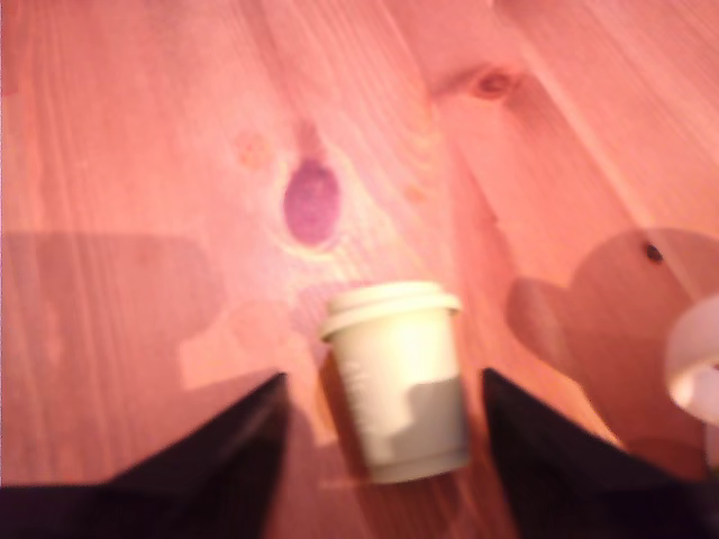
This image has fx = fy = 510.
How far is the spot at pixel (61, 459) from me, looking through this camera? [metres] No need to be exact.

0.12

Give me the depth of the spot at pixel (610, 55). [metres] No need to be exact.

0.21

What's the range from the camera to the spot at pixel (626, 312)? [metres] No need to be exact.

0.16

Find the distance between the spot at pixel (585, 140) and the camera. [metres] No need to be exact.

0.19

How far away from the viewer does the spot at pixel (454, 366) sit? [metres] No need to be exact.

0.12

